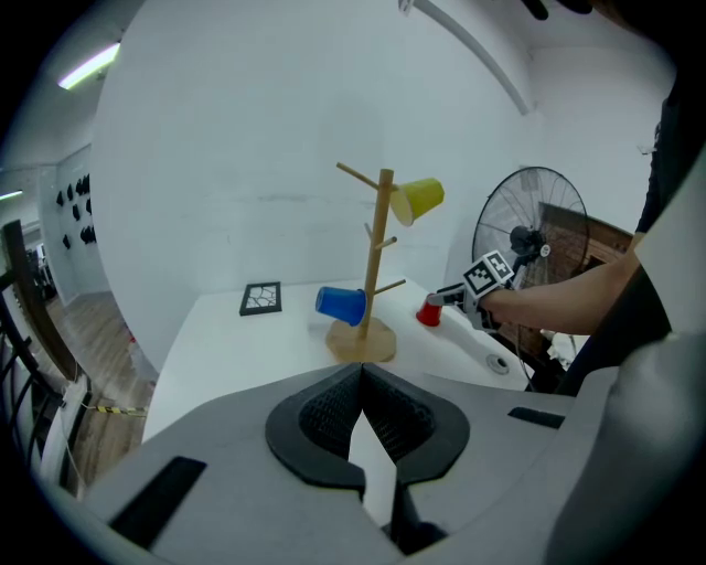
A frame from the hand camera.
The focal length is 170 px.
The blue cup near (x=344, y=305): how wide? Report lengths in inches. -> About 2.1 inches.
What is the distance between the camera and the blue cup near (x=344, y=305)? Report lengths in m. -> About 0.286 meters from the camera.
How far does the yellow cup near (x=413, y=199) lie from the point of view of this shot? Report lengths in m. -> It's 0.226 meters away.
